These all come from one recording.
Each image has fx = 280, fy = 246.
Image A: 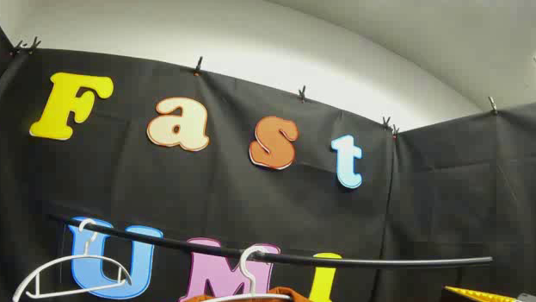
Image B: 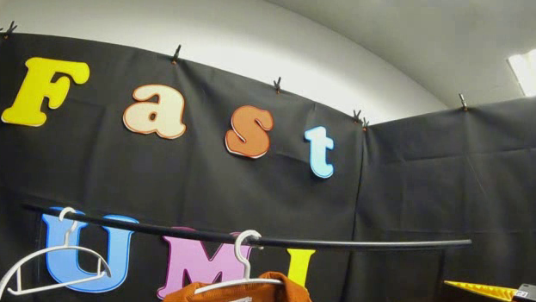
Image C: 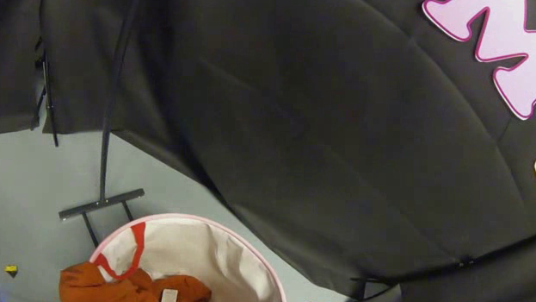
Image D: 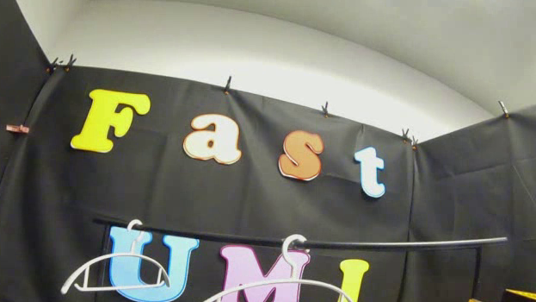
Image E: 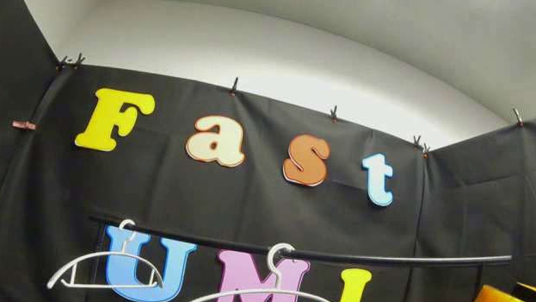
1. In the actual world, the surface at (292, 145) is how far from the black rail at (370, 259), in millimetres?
My estimate is 808 millimetres.
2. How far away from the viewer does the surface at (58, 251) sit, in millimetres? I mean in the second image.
About 609 millimetres.
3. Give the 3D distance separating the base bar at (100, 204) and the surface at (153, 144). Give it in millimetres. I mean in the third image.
Estimated: 328 millimetres.
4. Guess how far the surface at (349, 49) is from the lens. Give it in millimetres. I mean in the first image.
Its depth is about 2065 millimetres.
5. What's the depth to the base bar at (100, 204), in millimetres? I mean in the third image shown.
805 millimetres, roughly.
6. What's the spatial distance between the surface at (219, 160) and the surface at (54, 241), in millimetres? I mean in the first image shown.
approx 676 millimetres
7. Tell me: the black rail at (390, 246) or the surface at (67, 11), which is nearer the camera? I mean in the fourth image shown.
Should be the black rail at (390, 246).
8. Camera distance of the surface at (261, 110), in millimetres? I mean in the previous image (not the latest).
About 1253 millimetres.
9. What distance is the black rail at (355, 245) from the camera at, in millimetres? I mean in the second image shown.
It's 398 millimetres away.
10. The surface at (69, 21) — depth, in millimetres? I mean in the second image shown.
It's 1342 millimetres away.
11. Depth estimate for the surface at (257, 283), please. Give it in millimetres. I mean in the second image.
Around 420 millimetres.
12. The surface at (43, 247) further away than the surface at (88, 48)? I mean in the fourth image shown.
No.
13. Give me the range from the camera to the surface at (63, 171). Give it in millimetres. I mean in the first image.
I'd estimate 750 millimetres.
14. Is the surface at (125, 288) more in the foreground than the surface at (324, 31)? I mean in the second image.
Yes.
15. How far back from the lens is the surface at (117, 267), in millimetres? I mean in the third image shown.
The surface at (117, 267) sits about 446 millimetres away.
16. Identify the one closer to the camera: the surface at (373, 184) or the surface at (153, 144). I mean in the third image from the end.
I'd say the surface at (373, 184).
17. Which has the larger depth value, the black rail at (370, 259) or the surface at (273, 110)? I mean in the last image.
The more distant is the surface at (273, 110).
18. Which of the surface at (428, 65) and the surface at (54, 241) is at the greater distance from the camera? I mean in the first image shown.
the surface at (428, 65)
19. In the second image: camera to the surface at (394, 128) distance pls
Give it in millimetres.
About 1213 millimetres.
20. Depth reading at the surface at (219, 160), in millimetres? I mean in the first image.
Roughly 983 millimetres from the viewpoint.
